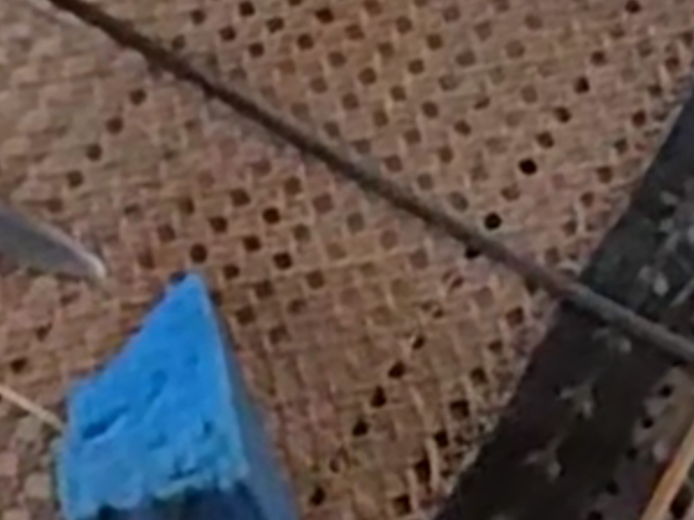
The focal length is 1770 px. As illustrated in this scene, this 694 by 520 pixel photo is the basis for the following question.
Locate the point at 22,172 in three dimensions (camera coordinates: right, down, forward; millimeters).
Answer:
(-108, -29, 592)

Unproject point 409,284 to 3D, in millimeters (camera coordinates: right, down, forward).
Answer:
(21, 8, 593)

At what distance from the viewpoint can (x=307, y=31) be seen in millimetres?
625

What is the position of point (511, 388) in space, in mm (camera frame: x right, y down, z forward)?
(54, 42, 584)

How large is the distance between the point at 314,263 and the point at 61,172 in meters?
0.089

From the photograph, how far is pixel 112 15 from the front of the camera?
61.7 centimetres

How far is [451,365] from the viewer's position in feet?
1.917

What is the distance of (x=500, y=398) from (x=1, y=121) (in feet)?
0.630

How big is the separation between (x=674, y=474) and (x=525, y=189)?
0.110m

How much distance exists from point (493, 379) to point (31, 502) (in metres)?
0.152

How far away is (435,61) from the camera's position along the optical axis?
624 mm

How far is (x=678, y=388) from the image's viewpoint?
23.09 inches

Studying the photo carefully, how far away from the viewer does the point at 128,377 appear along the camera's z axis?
21.79 inches

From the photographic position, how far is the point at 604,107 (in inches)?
24.49

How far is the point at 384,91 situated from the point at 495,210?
0.189 ft

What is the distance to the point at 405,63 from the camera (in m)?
0.622

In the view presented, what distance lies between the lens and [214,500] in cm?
50.3

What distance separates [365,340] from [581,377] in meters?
0.073
